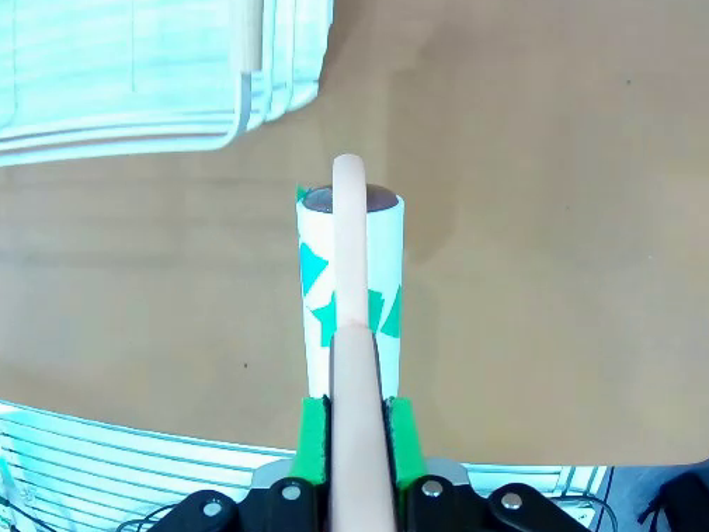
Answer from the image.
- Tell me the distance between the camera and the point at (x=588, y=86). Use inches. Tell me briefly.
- 12.0 in or so.
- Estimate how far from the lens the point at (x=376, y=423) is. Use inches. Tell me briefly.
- Roughly 5.0 in from the viewpoint.
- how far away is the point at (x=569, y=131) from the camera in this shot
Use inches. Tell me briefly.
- Approximately 12.5 in.
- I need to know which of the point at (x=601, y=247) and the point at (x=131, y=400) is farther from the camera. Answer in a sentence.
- The point at (x=131, y=400) is the farther one.
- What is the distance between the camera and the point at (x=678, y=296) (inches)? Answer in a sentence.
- That's 13.5 in.
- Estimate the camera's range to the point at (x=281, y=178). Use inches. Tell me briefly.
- Looks like 13.7 in.
